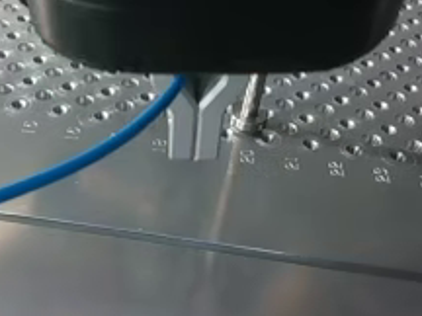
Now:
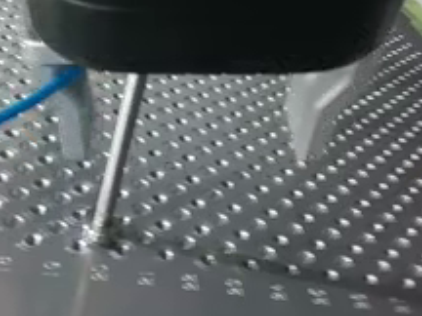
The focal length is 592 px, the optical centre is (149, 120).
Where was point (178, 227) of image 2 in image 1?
[323, 120]
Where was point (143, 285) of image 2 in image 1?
[289, 169]
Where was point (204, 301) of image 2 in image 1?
[350, 185]
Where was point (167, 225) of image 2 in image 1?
[310, 118]
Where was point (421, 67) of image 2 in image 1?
out of view
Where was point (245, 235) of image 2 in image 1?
[393, 129]
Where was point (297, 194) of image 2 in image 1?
out of view
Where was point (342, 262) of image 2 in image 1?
out of view
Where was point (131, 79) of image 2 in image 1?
out of view
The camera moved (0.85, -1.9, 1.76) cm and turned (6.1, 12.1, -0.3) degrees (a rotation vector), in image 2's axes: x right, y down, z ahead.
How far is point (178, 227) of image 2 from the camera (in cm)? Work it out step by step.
Match in image 1: (323, 120)
Lens distortion: small
Without the rotation = (323, 120) rotated by (-6.1, -12.1, 0.3) degrees = (194, 183)
Parallax in y = 183 - 227 = -44 px
Pixels from centre = 183 - 120 = 63 px
Depth = (focal length * move down - pixels from centre * move ahead) / parallax = (592 * (-1.9) - 63 * 1.76) / (-44) = (-1124.8 - 110.88) / (-44) = -1235.68 / (-44) = 28.1 cm
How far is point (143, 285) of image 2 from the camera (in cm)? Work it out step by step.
Match in image 1: (289, 169)
Lens distortion: small
Without the rotation = (289, 169) rotated by (-6.1, -12.1, 0.3) degrees = (162, 232)
Parallax in y = 232 - 285 = -53 px
Pixels from centre = 232 - 120 = 112 px
Depth = (focal length * move down - pixels from centre * move ahead) / parallax = (592 * (-1.9) - 112 * 1.76) / (-53) = (-1124.8 - 197.12) / (-53) = -1321.92 / (-53) = 24.9 cm
